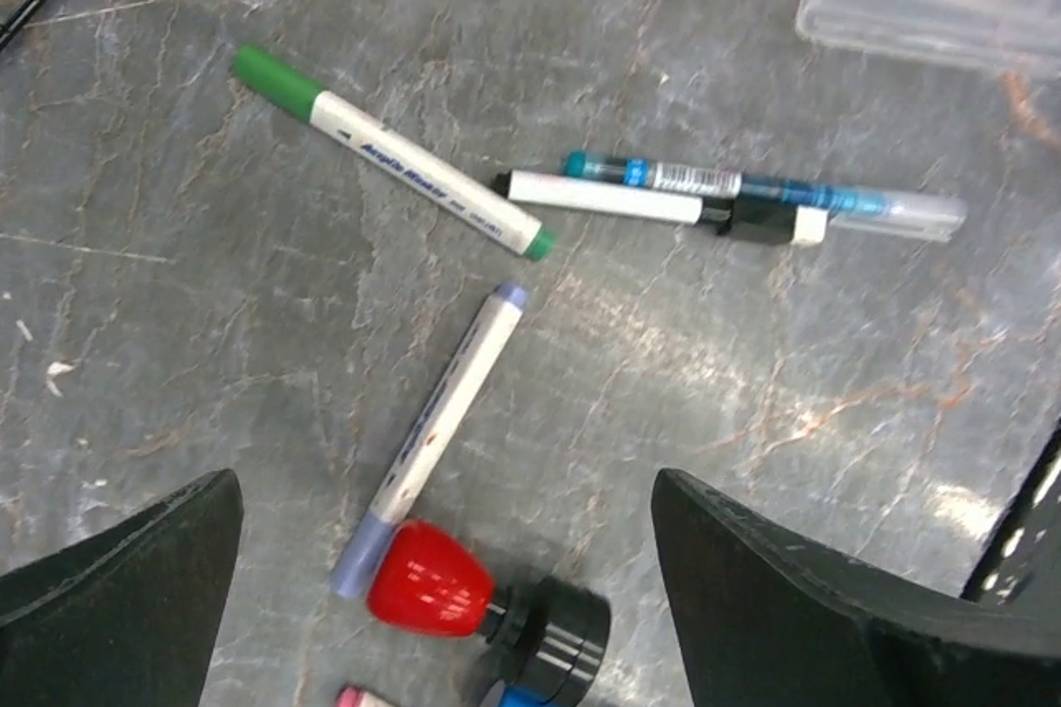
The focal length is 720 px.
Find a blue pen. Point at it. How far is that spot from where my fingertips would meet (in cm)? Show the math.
Where the fingertips would meet: at (446, 488), depth ≈ 14.9 cm
Blue pen: at (919, 215), depth ≈ 25.3 cm
Forward = object depth - fingertip depth = 25.3 - 14.9 = 10.4 cm
Right of the fingertips ≈ 16.7 cm
Down from the fingertips ≈ -8.4 cm
Total distance = √(forward² + right² + down²) = √(10.4² + 16.7² + (-8.4)²) = 21.4 cm
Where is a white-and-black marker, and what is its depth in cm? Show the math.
Location: (744, 218)
Edges: (493, 182), (825, 230)
Apparent size = √((825 - 493)² + (230 - 182)²) = 335 px
Real size ≈ 11.6 cm
Depth = focal length · real size / apparent size = 720 · 11.6 / 335 = 24.9 cm
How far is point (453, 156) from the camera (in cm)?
25.0
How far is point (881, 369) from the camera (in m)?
0.26
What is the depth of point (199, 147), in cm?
24.6
